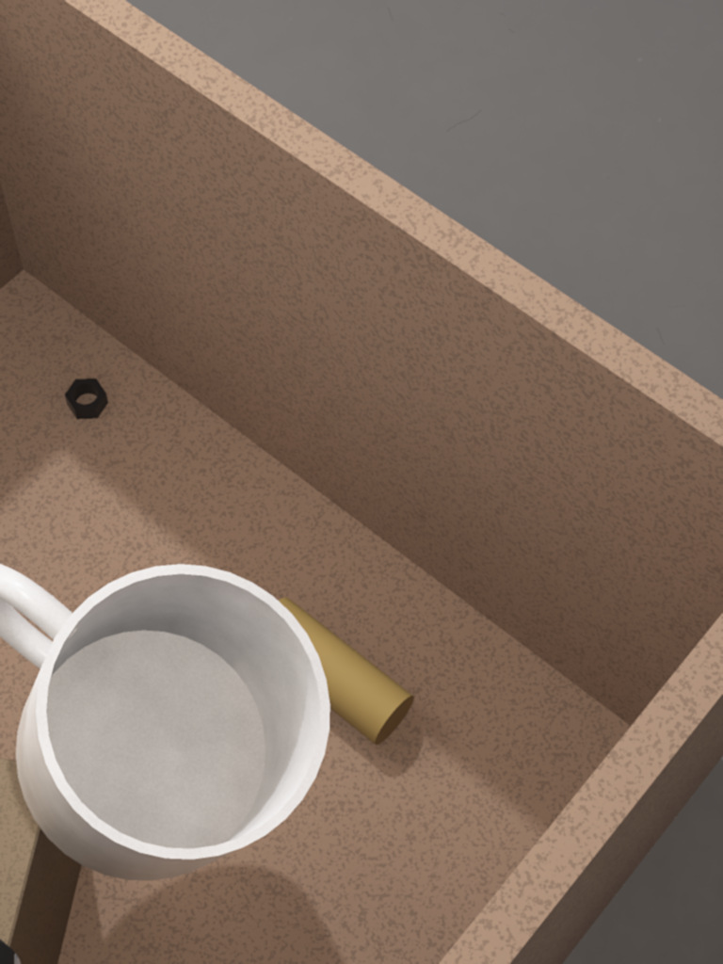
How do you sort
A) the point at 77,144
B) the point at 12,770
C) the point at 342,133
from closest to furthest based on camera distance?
the point at 12,770
the point at 77,144
the point at 342,133

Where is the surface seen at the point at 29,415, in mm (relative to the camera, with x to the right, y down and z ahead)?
(-148, -30, 755)

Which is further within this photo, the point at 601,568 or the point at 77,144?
the point at 77,144

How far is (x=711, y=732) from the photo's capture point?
0.528 meters

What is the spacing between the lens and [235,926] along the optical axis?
646 millimetres

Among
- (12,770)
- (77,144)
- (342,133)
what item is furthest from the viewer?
(342,133)

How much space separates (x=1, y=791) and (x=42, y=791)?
0.059 meters

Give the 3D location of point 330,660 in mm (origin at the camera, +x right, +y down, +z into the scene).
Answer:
(-12, 71, 673)

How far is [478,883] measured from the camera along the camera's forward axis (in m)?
0.656

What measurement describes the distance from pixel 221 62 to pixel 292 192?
319mm

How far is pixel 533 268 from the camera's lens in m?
0.802

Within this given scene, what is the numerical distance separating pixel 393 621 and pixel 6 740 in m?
0.165

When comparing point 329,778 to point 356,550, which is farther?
point 356,550

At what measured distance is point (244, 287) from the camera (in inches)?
25.42

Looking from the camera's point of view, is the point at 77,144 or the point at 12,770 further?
the point at 77,144

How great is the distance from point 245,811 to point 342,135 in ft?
1.256

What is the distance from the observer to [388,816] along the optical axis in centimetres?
66.8

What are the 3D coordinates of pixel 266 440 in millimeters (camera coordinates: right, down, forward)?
(-41, -18, 737)

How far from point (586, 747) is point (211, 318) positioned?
23.1cm

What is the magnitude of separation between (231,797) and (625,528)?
166mm

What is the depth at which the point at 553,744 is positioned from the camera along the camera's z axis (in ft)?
2.243

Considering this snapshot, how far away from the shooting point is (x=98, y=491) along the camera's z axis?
2.416ft

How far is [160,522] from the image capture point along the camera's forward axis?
0.729m
